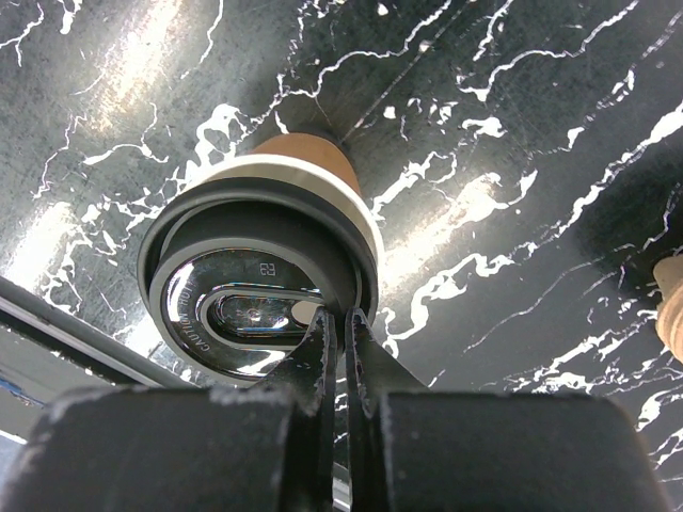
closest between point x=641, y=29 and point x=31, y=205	point x=641, y=29
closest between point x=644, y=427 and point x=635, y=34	point x=635, y=34
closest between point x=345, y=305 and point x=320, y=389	point x=320, y=389
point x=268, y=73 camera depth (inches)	8.6
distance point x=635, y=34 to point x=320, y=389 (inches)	9.4
